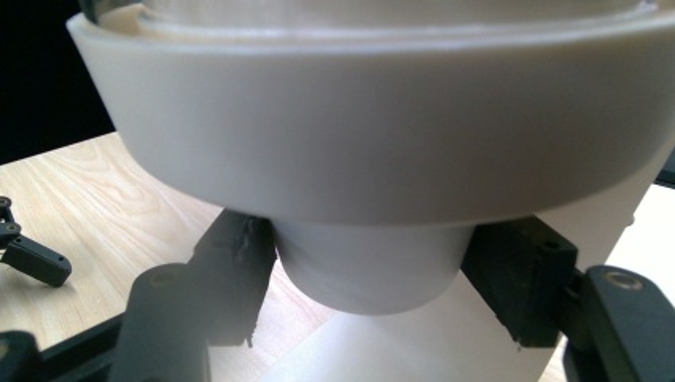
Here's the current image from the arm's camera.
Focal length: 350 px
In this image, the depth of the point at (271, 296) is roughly 0.243 meters.
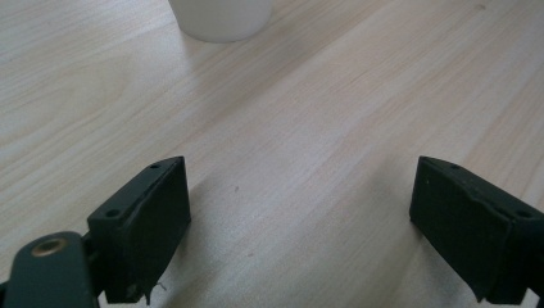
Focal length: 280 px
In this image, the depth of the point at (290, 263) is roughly 0.098 meters.
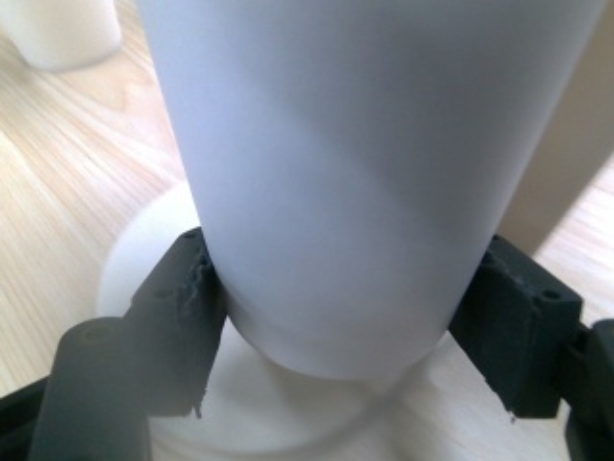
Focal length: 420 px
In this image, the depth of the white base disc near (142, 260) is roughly 0.136 meters.
